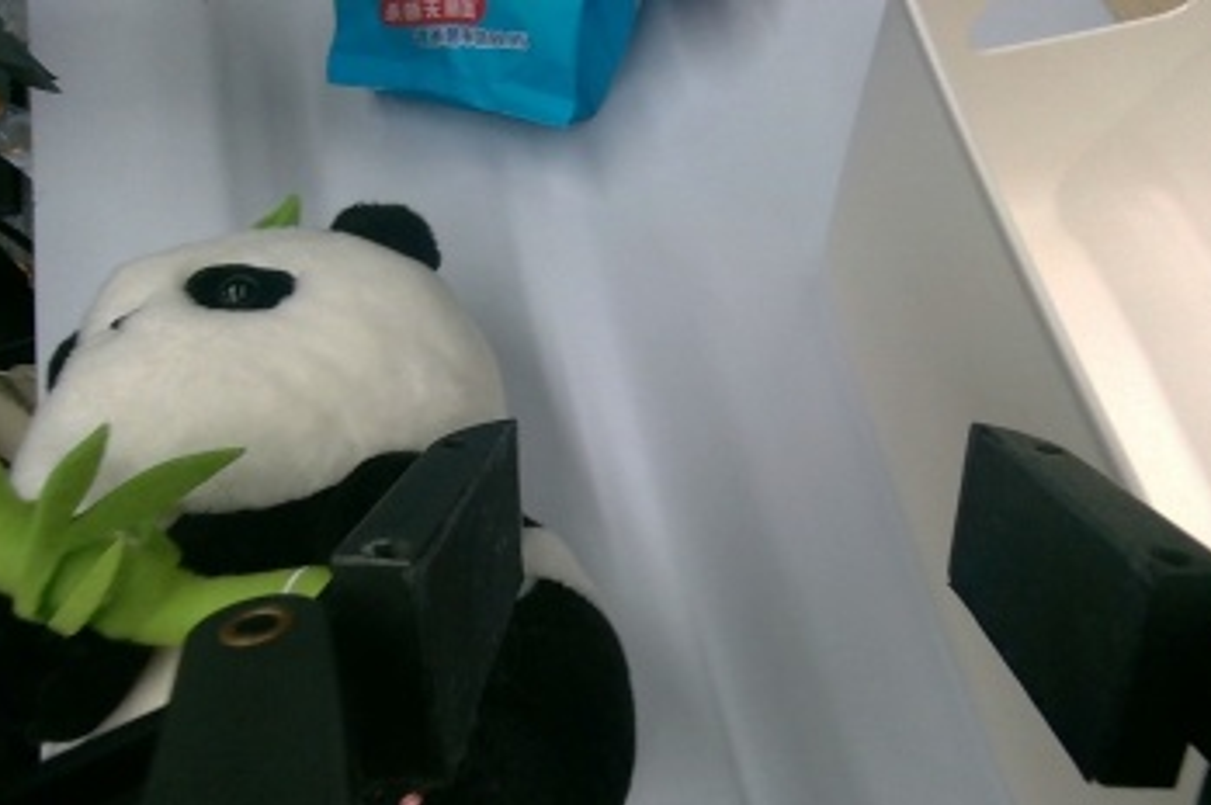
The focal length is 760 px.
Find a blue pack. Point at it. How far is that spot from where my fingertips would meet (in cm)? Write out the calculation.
Where the fingertips would meet: pixel (725, 460), depth ≈ 11.2 cm
Blue pack: pixel (515, 60), depth ≈ 30.2 cm
Ahead = object depth − fingertip depth = 30.2 − 11.2 = 19.0 cm
Right of the fingertips ≈ -6.9 cm
Down from the fingertips ≈ -14.9 cm
Straight-line distance = √(ahead² + right² + down²) = √(19.0² + (-6.9)² + (-14.9)²) = 25.1 cm
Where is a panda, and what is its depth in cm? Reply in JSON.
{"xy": [275, 341], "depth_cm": 18.8}
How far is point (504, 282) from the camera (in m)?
0.316
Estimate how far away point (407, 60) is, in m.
0.312
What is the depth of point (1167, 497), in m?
0.272
